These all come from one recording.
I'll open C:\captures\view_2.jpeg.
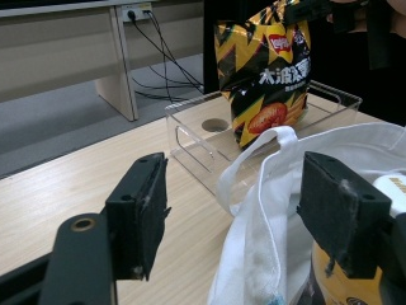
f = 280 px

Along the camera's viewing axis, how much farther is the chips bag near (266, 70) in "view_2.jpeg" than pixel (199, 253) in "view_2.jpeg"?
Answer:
3.1 inches
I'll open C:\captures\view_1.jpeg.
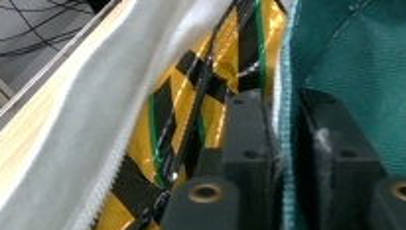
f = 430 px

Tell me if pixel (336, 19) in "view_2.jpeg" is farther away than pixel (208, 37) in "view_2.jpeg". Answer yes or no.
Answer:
no
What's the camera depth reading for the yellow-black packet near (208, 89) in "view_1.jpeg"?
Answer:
5.8 inches
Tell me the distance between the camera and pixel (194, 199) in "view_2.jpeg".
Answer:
14.0 inches
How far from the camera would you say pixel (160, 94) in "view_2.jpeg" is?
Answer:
82.5 inches
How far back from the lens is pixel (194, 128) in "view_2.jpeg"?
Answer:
18.9 inches
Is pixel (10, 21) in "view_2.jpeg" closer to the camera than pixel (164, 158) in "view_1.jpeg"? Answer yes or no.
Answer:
no
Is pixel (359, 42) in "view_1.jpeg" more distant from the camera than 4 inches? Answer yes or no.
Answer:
yes
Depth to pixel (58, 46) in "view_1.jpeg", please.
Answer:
74.5 inches
